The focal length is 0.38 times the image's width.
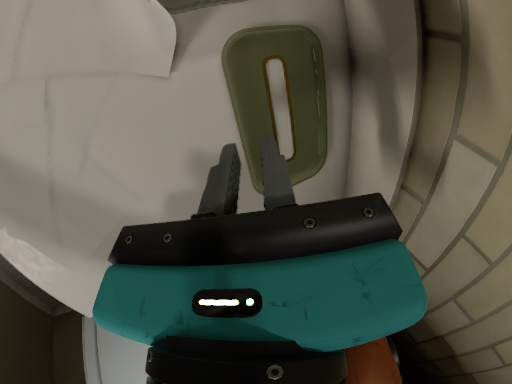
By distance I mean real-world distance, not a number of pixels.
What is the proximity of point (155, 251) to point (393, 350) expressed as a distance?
15.6cm

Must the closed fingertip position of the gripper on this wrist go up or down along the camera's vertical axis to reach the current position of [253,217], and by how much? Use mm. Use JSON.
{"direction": "down", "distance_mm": 40}

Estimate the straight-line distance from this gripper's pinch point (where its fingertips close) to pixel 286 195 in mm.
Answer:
71

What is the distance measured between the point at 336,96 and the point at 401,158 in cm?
11.5

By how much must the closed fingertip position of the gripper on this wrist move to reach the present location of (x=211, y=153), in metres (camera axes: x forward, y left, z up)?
(0.044, 0.041, 0.008)

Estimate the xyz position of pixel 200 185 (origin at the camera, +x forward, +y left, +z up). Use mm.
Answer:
(208, 60, 7)

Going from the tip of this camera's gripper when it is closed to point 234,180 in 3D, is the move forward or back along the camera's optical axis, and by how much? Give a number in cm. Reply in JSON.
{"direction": "back", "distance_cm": 3.0}

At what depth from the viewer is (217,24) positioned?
0.124 m

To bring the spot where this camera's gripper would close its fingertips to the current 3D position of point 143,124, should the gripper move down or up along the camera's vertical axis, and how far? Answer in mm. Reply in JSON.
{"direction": "up", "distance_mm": 28}

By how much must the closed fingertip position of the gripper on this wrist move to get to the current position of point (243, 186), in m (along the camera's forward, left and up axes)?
(0.085, 0.011, -0.025)

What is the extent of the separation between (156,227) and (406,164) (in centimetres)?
28.1

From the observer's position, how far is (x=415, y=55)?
0.376 feet

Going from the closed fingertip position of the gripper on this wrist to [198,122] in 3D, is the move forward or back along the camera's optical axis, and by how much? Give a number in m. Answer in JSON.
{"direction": "forward", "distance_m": 0.021}

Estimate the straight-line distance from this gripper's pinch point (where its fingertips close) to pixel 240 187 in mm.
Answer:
89

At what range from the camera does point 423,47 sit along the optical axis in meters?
0.108

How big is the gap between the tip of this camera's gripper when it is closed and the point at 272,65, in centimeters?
9.7

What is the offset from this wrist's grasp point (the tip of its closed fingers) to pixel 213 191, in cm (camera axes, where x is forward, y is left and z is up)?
(-4.7, 1.8, -3.1)

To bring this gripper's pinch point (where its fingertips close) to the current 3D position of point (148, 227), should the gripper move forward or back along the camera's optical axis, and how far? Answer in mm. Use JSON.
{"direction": "back", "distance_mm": 77}

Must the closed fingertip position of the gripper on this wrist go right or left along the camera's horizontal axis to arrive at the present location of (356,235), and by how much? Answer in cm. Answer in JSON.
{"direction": "right", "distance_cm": 3.4}

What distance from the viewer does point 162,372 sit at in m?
0.027
